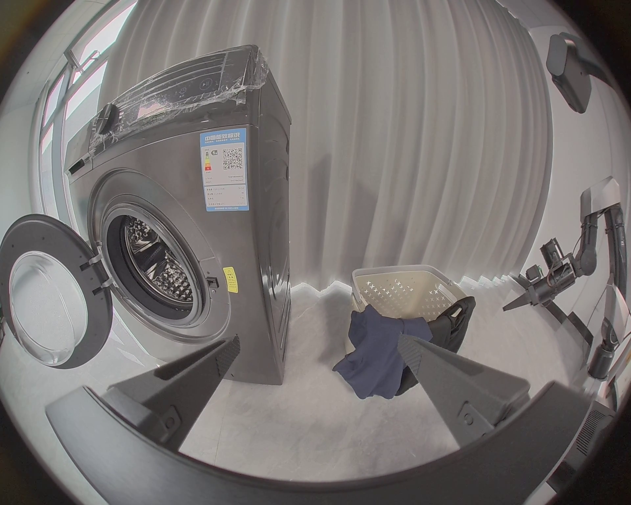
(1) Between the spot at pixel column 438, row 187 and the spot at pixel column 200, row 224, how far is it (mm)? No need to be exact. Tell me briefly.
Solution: Roughly 1000 millimetres in a straight line.
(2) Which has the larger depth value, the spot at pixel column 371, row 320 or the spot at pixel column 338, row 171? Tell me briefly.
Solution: The spot at pixel column 338, row 171, by depth.
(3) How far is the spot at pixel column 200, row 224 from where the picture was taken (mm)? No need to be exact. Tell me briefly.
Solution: About 228 millimetres.
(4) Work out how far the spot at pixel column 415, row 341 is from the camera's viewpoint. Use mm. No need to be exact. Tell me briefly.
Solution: 80 millimetres, roughly.
